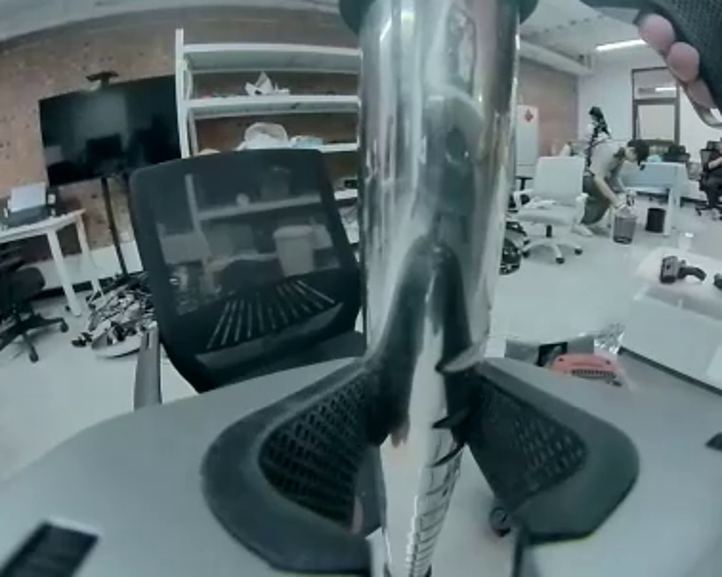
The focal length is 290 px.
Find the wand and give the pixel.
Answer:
[424, 291]

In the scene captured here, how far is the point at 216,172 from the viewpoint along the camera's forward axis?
657 mm

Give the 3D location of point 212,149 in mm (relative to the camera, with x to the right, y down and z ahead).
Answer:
(-1438, -1220, 2441)

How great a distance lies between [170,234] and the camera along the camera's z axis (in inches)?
24.09

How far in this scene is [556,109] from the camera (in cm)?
409.6

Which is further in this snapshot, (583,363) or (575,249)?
(575,249)

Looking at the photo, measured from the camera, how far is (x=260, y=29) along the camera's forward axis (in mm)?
2191

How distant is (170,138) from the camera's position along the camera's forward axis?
2039 millimetres

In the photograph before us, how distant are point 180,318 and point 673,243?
13.452 ft

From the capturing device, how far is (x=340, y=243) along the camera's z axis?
2.560 ft

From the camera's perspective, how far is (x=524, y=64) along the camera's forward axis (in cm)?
346.5

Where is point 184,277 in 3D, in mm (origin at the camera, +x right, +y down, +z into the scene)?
(-394, -10, 626)

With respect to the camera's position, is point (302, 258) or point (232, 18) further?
point (232, 18)

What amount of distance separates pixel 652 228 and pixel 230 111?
5.01m

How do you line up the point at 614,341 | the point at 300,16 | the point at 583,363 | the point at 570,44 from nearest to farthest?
the point at 583,363 < the point at 614,341 < the point at 300,16 < the point at 570,44

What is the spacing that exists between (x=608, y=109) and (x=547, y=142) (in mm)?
2110

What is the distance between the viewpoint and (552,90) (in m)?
3.91

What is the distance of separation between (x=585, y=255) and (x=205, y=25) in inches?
170.80
